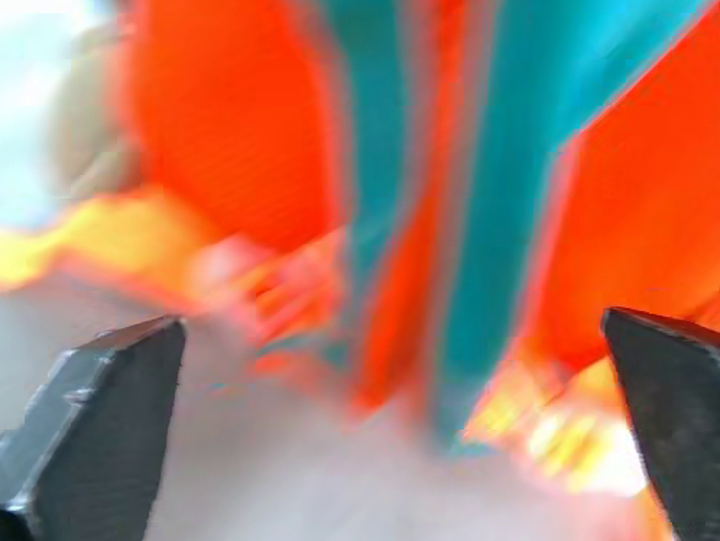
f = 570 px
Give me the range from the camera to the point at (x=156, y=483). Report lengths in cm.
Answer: 8.6 cm
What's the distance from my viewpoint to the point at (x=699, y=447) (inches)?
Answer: 3.0 in
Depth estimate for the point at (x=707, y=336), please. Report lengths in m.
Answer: 0.081 m
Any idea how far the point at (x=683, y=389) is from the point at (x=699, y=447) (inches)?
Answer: 0.3 in
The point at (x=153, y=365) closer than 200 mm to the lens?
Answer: Yes
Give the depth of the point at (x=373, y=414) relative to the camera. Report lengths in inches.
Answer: 8.2 in
